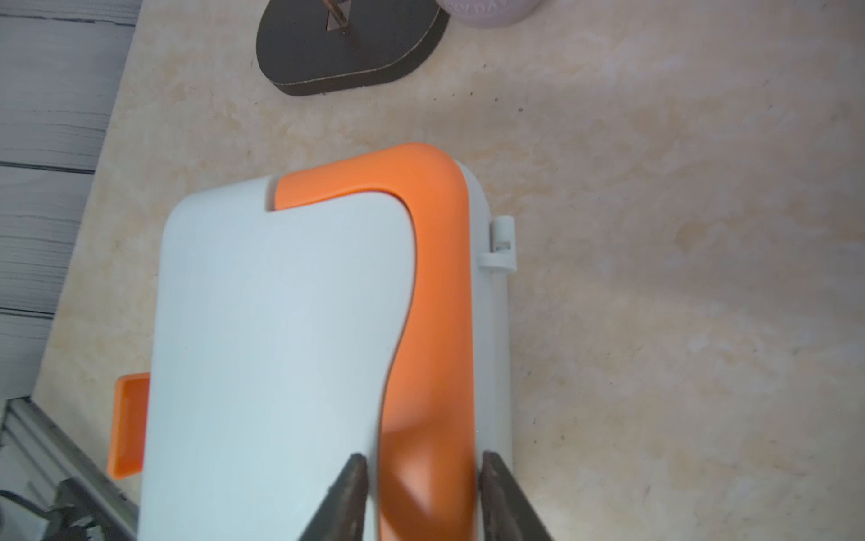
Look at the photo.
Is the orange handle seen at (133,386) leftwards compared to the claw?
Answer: yes
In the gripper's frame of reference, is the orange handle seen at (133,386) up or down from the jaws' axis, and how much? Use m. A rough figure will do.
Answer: down 0.02 meters
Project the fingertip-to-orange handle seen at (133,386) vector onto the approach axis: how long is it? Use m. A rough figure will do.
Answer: 0.05 meters
